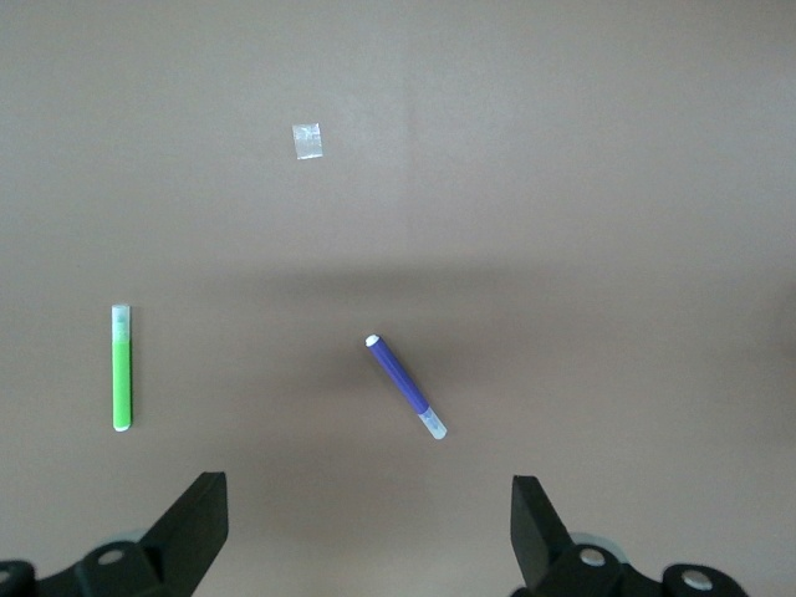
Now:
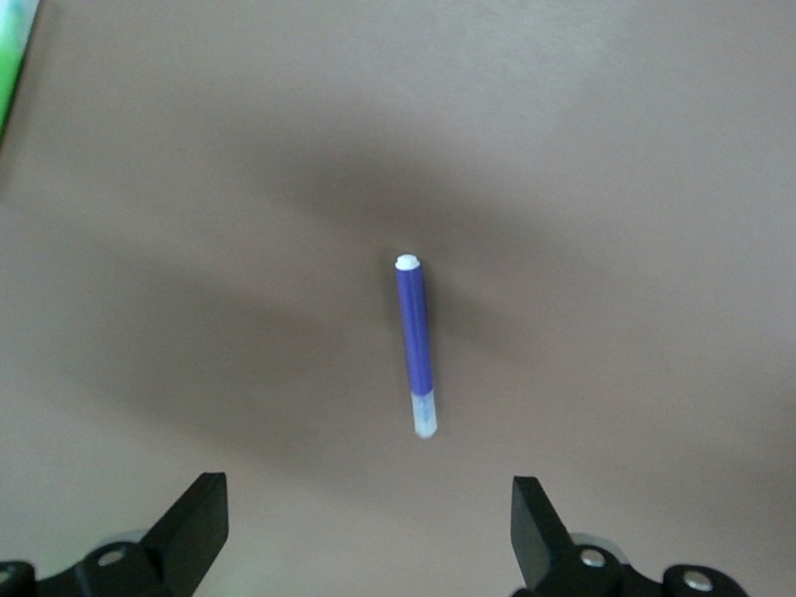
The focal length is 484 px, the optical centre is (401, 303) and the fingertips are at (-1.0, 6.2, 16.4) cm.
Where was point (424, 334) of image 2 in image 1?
[408, 380]
